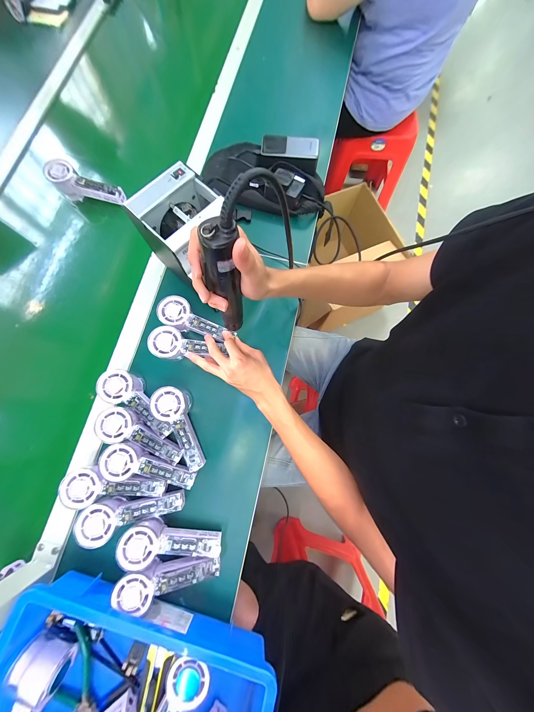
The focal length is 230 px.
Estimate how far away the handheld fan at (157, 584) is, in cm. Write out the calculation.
Edges: (120, 612), (219, 558)
Real size ≈ 17.1 cm
Size in the image = sqrt((219 - 120)^2 + (612 - 558)^2) = 113 px
Distance from the camera = focal length * real size / size in the image = 230 * 17.1 / 113 = 34.8 cm
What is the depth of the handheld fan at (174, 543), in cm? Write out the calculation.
Edges: (115, 551), (221, 534)
Real size ≈ 17.0 cm
Size in the image = sqrt((221 - 115)^2 + (551 - 534)^2) = 107 px
Distance from the camera = focal length * real size / size in the image = 230 * 17.0 / 107 = 36.5 cm
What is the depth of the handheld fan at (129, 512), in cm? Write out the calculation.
Edges: (75, 540), (183, 490)
Real size ≈ 19.4 cm
Size in the image = sqrt((183 - 75)^2 + (540 - 490)^2) = 119 px
Distance from the camera = focal length * real size / size in the image = 230 * 19.4 / 119 = 37.5 cm
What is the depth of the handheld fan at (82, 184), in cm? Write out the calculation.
Edges: (43, 166), (121, 205)
Real size ≈ 19.3 cm
Size in the image = sqrt((121 - 43)^2 + (205 - 166)^2) = 87 px
Distance from the camera = focal length * real size / size in the image = 230 * 19.3 / 87 = 51.0 cm
